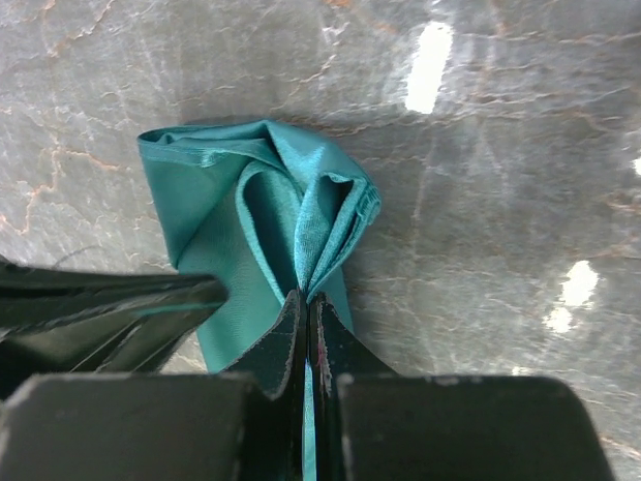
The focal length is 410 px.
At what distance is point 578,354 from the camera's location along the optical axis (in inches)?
5.75

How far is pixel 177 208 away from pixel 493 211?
0.485 feet

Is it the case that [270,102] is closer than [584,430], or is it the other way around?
[584,430]

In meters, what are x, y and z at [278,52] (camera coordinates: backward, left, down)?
(-0.160, 0.017, -0.075)

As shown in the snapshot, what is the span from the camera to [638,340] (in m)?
0.134

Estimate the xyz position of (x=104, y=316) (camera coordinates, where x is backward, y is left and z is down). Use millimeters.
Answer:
(-156, 84, 29)

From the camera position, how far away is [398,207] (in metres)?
0.160

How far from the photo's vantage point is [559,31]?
0.368 ft

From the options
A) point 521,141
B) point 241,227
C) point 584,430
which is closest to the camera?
point 584,430

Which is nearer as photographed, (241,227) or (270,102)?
(270,102)

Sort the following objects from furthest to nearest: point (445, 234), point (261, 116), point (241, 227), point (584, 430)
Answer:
point (241, 227) → point (261, 116) → point (445, 234) → point (584, 430)

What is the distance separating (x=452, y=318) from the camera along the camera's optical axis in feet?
0.551

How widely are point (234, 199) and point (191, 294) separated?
0.051m

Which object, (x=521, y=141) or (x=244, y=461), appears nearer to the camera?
(x=244, y=461)

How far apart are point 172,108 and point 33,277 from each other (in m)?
0.102

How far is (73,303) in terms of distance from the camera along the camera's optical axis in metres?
0.154

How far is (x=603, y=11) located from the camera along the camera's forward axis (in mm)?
106

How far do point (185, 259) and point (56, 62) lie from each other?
14.7 cm

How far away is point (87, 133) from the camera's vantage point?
0.254m

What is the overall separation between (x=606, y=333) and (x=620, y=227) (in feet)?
0.130

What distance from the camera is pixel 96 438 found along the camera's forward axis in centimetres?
3.1

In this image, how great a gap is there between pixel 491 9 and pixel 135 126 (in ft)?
0.617

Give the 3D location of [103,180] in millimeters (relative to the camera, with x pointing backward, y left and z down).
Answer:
(-266, 144, -40)
